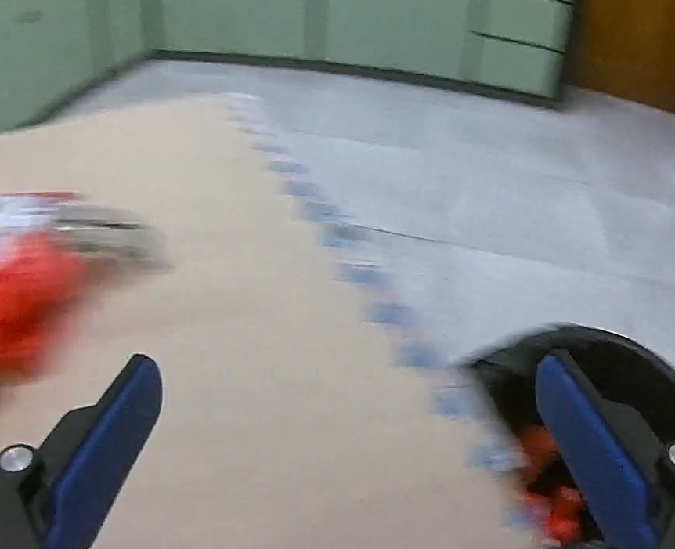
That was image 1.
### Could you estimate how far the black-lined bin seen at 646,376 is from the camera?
Around 52.1 centimeters.

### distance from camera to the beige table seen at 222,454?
Around 21.7 centimeters.

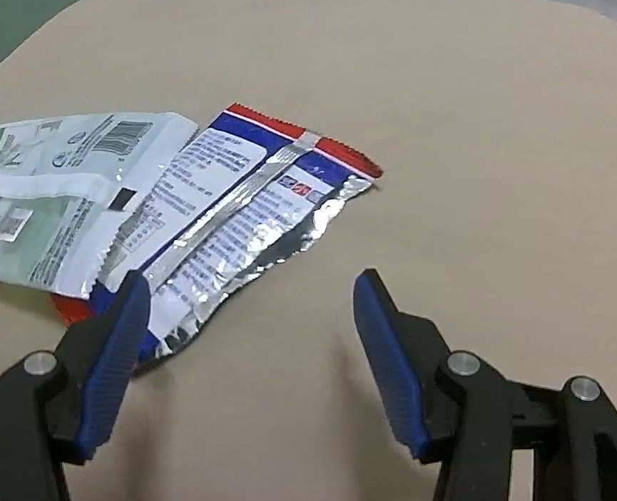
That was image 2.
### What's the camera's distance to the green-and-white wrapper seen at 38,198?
Around 18.3 centimeters.

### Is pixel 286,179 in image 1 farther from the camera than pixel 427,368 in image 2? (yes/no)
Yes.

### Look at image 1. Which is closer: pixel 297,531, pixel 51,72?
Pixel 297,531.

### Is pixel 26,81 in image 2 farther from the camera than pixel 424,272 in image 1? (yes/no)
No.

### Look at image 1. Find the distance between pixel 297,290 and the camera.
Around 30.3 centimeters.

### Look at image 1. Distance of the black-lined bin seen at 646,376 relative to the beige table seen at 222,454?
Around 54.7 centimeters.

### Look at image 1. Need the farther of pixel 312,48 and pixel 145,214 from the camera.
Pixel 312,48.

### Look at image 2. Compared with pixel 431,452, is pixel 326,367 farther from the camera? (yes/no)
Yes.

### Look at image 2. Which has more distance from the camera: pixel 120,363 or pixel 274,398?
Pixel 274,398.

